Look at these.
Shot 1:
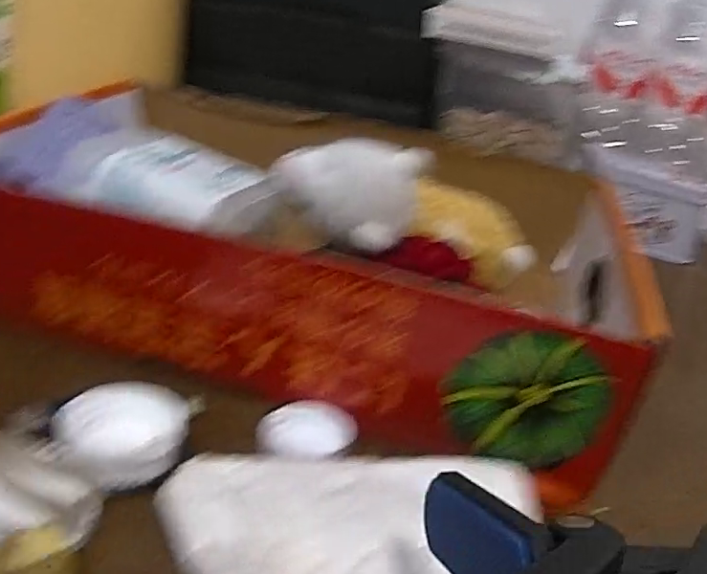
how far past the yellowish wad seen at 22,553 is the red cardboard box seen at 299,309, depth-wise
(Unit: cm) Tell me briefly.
8.5 centimeters.
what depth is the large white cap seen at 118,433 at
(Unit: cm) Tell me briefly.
Approximately 21.8 centimeters.
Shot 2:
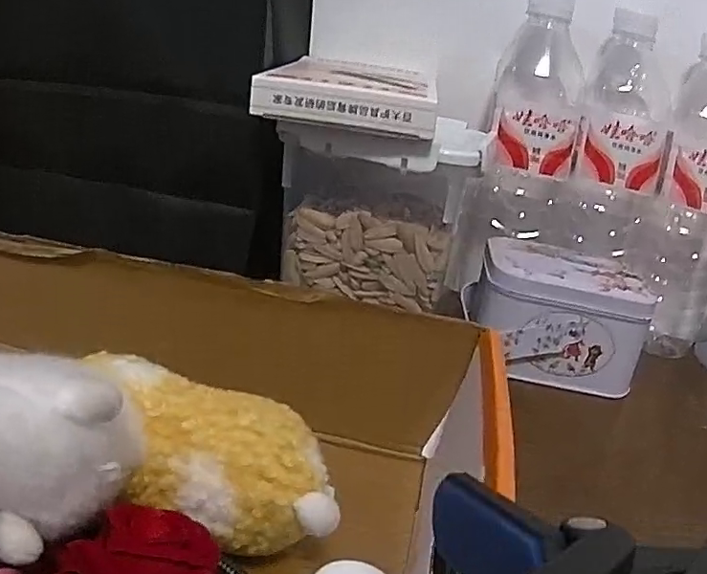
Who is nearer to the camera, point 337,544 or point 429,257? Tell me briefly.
Closer: point 337,544
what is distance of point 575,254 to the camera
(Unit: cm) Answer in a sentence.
That's 44.1 centimeters.
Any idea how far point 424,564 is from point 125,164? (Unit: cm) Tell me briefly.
Roughly 31.4 centimeters.
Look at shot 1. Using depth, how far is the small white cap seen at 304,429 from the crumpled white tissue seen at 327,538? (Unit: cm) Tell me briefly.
Roughly 6.0 centimeters in a straight line.
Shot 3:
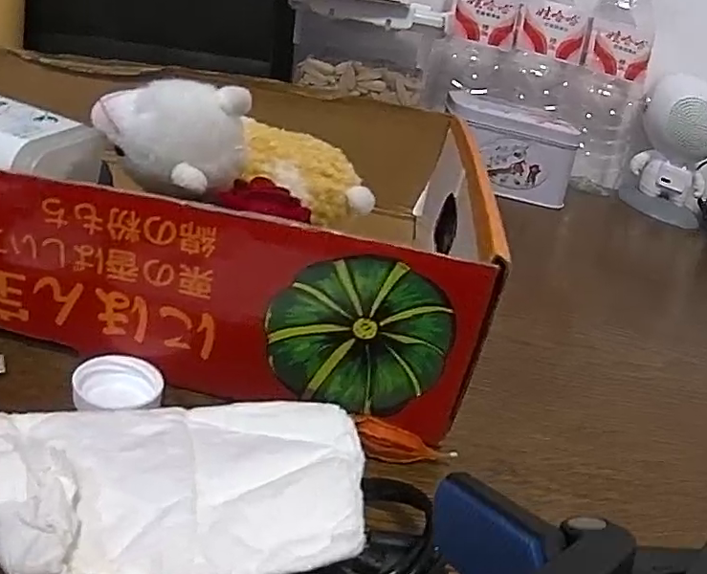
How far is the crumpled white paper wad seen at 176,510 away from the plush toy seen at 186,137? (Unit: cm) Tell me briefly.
Straight line: 15.5 centimeters.
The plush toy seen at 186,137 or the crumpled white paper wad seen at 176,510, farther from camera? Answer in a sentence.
The plush toy is deeper.
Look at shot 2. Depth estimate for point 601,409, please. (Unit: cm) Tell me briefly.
39.1 centimeters, roughly.
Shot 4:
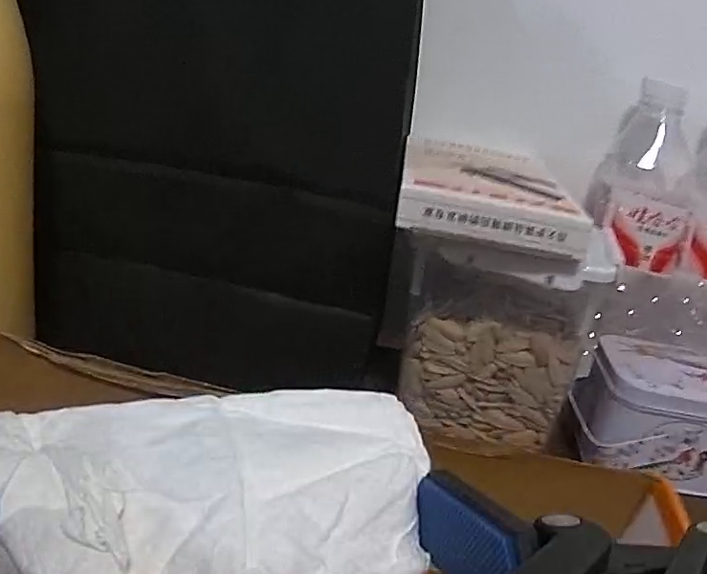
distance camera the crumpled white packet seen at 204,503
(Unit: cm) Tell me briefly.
Approximately 12.4 centimeters.
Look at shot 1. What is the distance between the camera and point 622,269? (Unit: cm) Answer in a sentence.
It's 30.4 centimeters away.
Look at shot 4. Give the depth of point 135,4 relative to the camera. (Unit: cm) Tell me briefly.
Approximately 37.6 centimeters.
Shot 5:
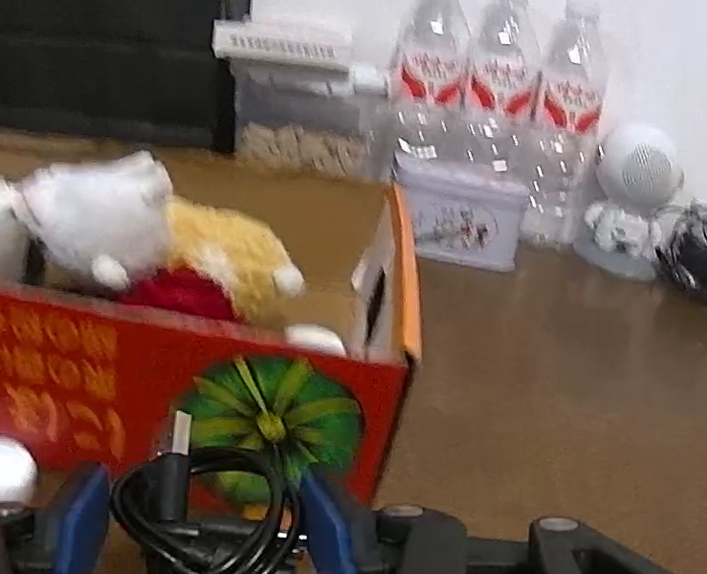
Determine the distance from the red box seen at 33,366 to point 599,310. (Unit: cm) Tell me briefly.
Estimated: 40.7 centimeters.
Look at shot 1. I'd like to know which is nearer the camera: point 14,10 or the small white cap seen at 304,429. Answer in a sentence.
The small white cap seen at 304,429 is closer to the camera.
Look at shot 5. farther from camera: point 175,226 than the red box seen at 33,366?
Yes.
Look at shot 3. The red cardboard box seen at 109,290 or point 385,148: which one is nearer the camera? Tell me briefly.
the red cardboard box seen at 109,290
